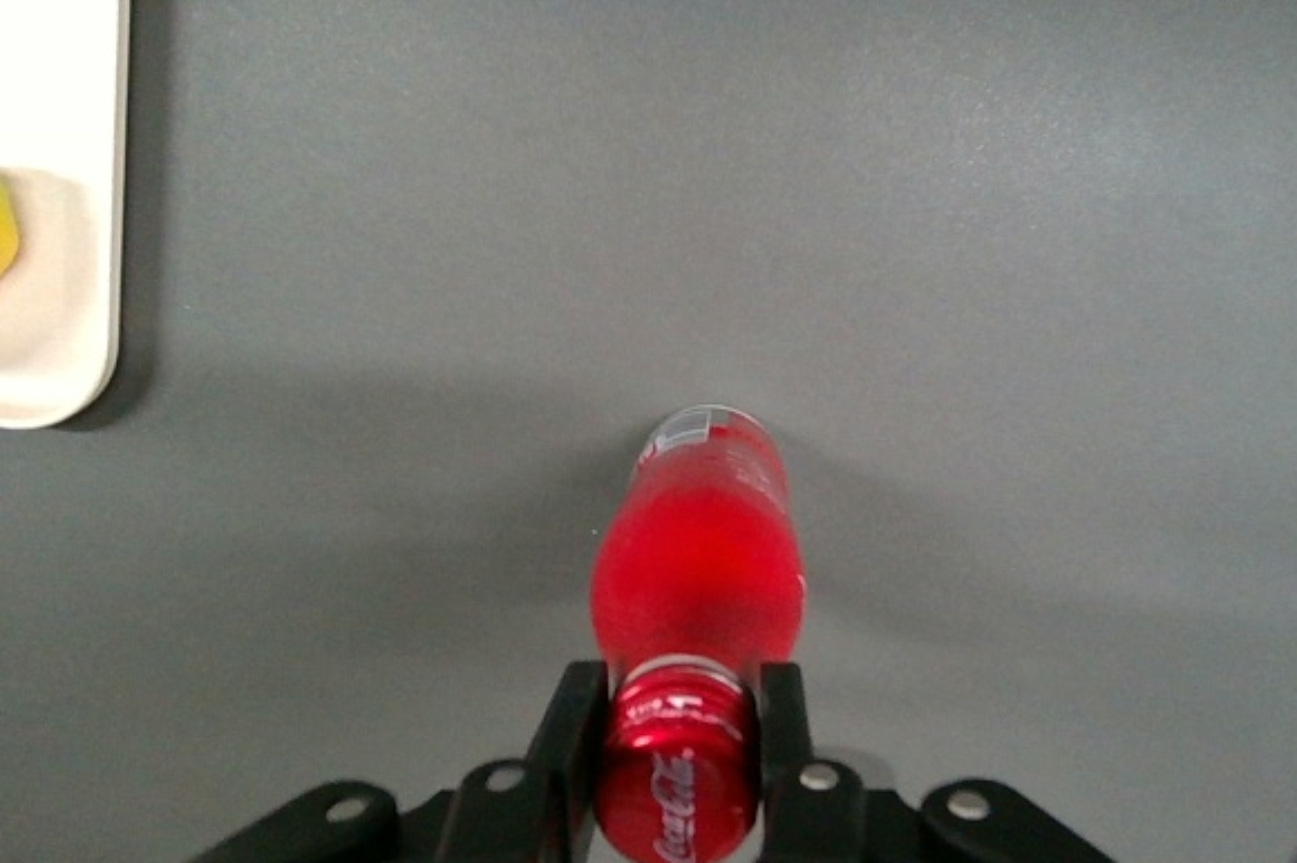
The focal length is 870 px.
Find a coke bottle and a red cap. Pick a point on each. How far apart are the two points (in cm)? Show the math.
Coke bottle: at (698, 582), depth ≈ 16.8 cm
Red cap: at (678, 792), depth ≈ 12.3 cm
Difference in the image plane ≈ 2.1 cm
Depth difference = 16.8 - 12.3 = 4.5 cm
Total distance = √(difference in the image plane² + depth difference²) = √(2.1² + 4.5²) = 5.0 cm
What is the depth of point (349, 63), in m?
0.28
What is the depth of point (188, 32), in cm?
27.3
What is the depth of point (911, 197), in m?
0.29
